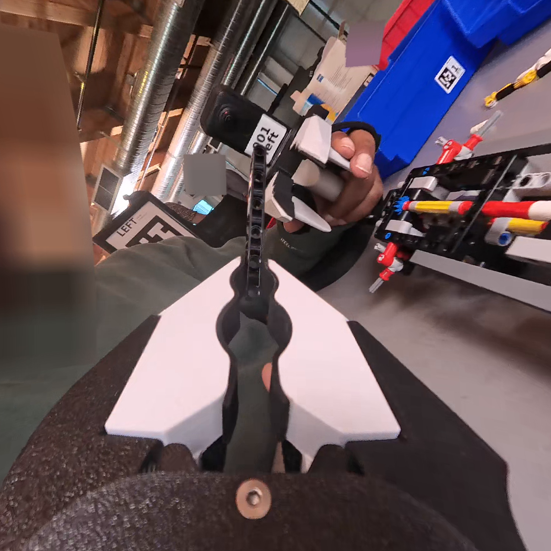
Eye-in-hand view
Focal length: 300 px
The camera sees the black beam near 256,208 at a depth of 6 inches.
The segment joining point 30,8 and the black beam near 256,208 has a length of 131 inches.
The distance between the lens and point 284,262 is 18 inches.
